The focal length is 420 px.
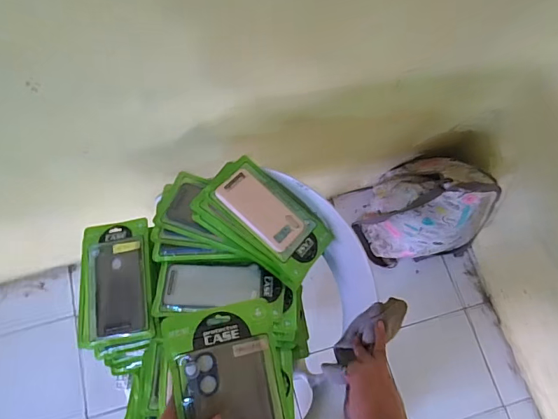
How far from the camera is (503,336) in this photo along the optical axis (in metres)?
1.30

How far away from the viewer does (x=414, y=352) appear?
1357 mm

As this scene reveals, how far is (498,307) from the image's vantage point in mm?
1299

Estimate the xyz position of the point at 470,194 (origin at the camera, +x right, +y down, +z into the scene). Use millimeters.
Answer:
(483, -38, 1063)

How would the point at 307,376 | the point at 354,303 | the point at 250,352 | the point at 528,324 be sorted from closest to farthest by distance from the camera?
1. the point at 250,352
2. the point at 354,303
3. the point at 307,376
4. the point at 528,324

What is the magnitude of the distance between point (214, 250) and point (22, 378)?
37.63 inches

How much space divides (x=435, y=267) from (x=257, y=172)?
886mm

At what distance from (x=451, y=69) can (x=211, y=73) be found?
2.095 ft

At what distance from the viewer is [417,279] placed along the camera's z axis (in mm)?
1374

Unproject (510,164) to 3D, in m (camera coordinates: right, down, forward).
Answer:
(0.611, -0.119, 1.113)

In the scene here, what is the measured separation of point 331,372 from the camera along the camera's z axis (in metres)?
0.67

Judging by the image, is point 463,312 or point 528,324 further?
point 463,312

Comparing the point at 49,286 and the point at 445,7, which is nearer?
the point at 445,7

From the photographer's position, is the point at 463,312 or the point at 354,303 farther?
the point at 463,312

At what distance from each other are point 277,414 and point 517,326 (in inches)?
42.12

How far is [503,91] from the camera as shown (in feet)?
3.39

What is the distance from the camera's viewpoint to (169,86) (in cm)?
74.9

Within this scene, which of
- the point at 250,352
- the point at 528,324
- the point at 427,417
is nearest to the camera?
the point at 250,352

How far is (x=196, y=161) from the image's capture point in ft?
3.02

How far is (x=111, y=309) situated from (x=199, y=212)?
212mm

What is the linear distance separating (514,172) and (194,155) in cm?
82.3

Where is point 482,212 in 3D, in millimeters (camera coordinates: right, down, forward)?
(566, 9, 1174)

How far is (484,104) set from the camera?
109.0 cm
